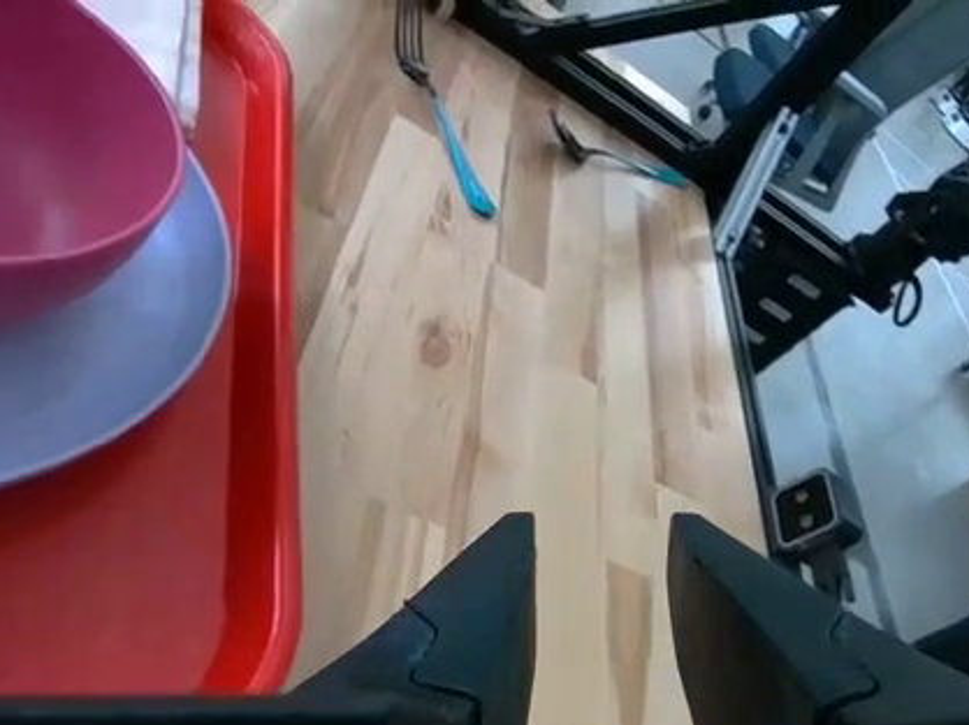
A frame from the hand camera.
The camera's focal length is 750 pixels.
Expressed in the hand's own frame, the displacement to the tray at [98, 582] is 0.162 metres to the left, 0.082 metres down and 0.123 metres forward.
